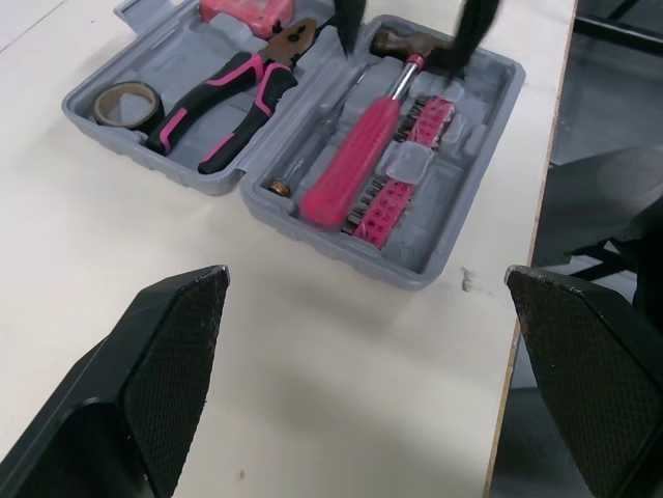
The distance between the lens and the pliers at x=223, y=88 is twenty-six centimetres.
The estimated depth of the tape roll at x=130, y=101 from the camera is twenty-six centimetres.
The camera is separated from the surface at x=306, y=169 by twenty-five centimetres.
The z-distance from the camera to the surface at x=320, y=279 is twenty-two centimetres.
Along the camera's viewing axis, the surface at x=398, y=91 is twenty-seven centimetres out.
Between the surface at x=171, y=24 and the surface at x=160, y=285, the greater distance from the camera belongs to the surface at x=171, y=24.
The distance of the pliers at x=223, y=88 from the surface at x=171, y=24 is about eight centimetres.
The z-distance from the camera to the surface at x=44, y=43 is twenty-nine centimetres.
